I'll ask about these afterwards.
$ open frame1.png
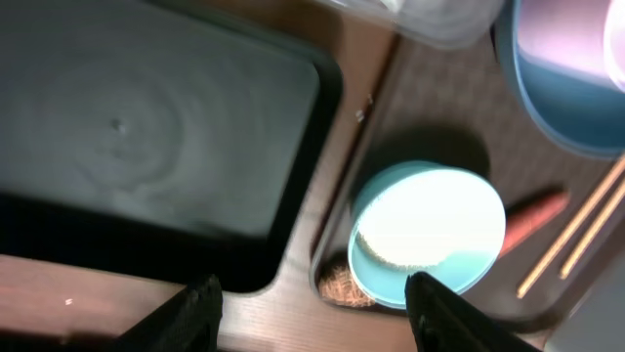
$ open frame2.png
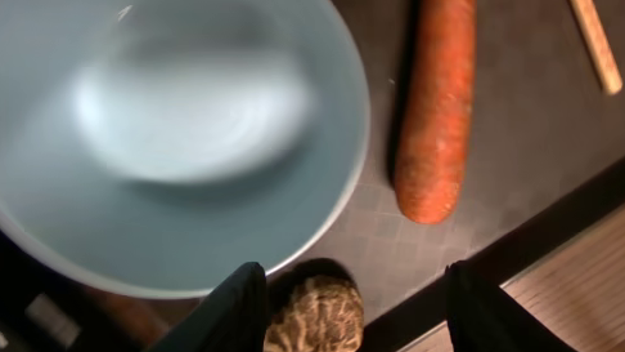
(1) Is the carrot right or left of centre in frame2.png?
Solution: right
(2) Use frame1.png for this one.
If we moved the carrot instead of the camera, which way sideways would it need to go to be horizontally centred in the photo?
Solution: left
